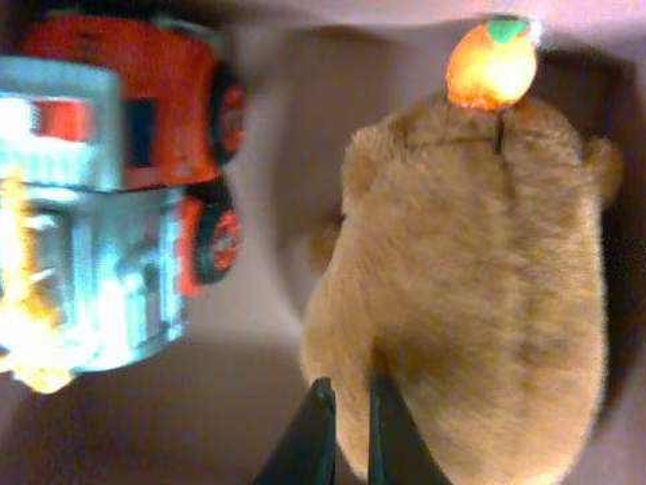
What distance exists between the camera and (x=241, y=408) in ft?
0.653

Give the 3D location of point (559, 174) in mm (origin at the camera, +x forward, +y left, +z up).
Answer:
(103, -57, 17)

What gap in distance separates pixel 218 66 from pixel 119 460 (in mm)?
185

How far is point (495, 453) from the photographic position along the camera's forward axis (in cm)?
9.9

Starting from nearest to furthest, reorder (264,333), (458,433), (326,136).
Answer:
1. (458,433)
2. (326,136)
3. (264,333)

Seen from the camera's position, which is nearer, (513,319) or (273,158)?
(513,319)

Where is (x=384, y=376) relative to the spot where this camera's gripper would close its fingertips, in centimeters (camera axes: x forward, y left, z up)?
(0.1, -1.0, 0.5)

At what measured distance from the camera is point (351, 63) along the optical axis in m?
0.160

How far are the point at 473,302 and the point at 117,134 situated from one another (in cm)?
9.6

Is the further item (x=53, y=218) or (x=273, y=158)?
(x=273, y=158)

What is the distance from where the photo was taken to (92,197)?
11.2 cm

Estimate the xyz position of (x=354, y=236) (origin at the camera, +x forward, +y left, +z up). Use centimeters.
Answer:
(11.5, -0.8, 0.2)

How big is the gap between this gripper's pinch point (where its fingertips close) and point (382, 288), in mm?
28

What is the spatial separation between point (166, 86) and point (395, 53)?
3.20 inches

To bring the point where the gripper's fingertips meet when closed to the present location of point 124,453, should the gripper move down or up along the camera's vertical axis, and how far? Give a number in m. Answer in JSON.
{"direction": "down", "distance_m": 0.065}

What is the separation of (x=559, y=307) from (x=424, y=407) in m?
0.039

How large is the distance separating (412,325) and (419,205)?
29mm

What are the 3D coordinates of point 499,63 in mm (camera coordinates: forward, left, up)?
(108, -45, 45)

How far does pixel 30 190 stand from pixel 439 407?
0.366ft

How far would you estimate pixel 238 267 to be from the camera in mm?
184

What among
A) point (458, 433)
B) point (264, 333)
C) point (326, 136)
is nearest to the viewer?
point (458, 433)

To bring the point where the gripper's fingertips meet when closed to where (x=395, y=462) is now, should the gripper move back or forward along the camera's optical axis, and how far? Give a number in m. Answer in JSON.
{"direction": "back", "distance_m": 0.034}

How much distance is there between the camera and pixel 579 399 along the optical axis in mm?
101

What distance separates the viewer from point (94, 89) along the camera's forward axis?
10.6 cm

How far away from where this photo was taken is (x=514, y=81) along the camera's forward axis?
109 millimetres

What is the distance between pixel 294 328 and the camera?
0.612 ft
